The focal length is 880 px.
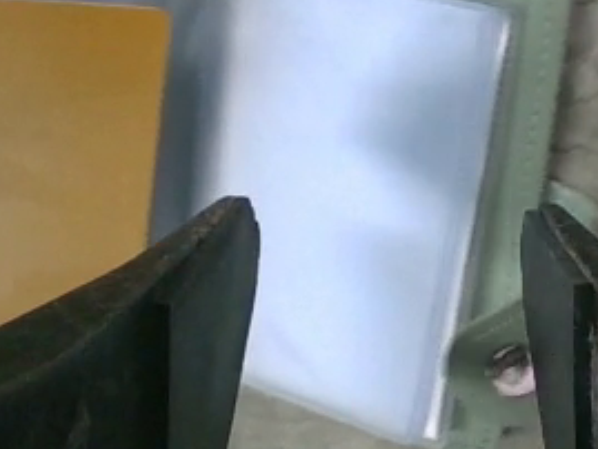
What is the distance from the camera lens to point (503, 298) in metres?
0.180

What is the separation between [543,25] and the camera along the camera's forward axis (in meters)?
0.157

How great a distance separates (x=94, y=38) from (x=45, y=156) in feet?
0.080

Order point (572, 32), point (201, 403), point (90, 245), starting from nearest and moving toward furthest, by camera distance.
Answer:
point (201, 403) → point (572, 32) → point (90, 245)

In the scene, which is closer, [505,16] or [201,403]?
[201,403]

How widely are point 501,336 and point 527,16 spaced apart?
6.7 cm

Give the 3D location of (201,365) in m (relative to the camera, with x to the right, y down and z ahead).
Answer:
(-0.012, 0.018, 0.117)

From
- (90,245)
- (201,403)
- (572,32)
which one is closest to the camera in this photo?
(201,403)

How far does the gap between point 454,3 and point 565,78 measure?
0.085 feet

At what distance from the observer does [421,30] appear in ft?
0.554

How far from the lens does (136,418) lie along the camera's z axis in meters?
0.093

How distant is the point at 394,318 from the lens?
0.193 m

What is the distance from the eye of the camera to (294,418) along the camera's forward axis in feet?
0.710

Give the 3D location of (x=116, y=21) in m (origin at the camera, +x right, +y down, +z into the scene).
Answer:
(-0.033, -0.037, 0.160)

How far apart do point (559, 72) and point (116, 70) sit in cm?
8.2

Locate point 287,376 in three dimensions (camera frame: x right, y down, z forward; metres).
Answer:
(-0.002, 0.035, 0.212)

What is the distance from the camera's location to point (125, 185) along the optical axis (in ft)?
0.579

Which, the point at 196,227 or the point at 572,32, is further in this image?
the point at 572,32

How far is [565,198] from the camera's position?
16.7cm

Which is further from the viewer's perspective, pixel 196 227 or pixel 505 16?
pixel 505 16

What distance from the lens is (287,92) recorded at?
0.610 ft

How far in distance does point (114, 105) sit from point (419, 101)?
59 millimetres
